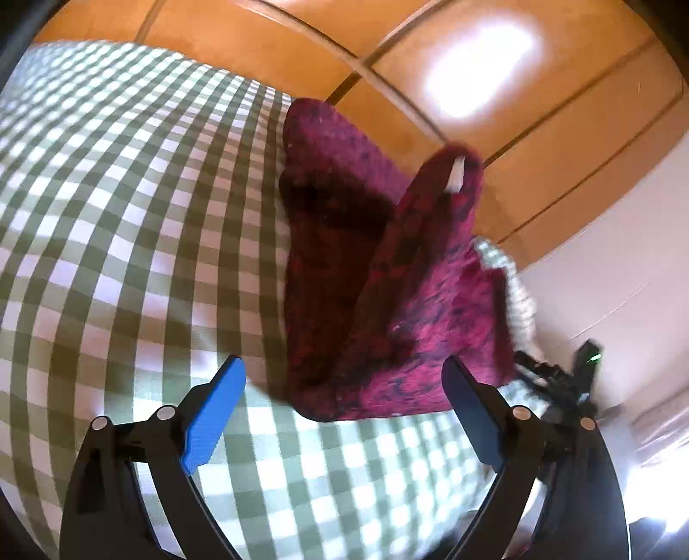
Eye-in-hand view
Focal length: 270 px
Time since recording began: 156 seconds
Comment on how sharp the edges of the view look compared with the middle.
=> The right side of the view looks blurrier than the middle.
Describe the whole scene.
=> A dark red, mottled cloth lies bunched up on a surface covered with a green-and-white checked cloth. Dark gripper fingers reach in from the bottom, and a dark mechanical-looking object is at the right. Behind are orange-brown panels with a bright reflection and a pale wall.
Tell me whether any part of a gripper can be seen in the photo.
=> Yes, two gripper fingers are visible at the bottom of the photo.
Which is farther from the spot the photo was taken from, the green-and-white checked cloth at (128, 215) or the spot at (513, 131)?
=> The spot at (513, 131), it's more distant.
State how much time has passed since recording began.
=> 156 seconds
